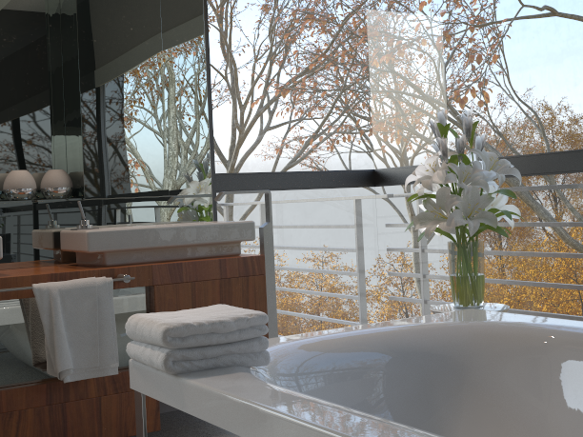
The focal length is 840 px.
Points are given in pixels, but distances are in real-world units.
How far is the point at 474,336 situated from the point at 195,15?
210cm

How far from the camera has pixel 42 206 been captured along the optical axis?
358cm

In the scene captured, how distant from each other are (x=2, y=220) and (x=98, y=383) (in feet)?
2.67

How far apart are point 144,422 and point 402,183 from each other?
7.66ft

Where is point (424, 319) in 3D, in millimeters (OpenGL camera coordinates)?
(454, -344, -2896)

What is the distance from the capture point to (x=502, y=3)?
5974 millimetres

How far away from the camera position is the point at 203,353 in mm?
2180

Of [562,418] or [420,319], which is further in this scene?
[420,319]

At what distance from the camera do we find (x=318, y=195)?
6.98m

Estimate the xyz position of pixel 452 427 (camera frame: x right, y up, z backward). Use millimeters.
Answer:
(492, -639, -2615)

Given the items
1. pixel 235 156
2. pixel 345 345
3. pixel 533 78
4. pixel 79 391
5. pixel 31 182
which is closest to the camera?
pixel 345 345

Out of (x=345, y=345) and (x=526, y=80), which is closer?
(x=345, y=345)

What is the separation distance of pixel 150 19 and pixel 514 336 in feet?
7.19

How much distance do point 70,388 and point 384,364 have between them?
4.07ft

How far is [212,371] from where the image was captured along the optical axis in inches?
85.3

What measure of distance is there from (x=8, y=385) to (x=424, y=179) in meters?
1.73

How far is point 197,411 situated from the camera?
2041 millimetres

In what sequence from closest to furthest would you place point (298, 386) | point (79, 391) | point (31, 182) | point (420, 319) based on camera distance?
point (298, 386), point (420, 319), point (79, 391), point (31, 182)

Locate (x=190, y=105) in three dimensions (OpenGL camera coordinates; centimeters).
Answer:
(-48, 53, -395)

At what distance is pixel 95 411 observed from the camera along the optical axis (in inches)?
127

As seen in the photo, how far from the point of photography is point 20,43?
3.75m

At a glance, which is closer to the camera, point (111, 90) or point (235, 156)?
point (111, 90)

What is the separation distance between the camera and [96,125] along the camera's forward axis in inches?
145
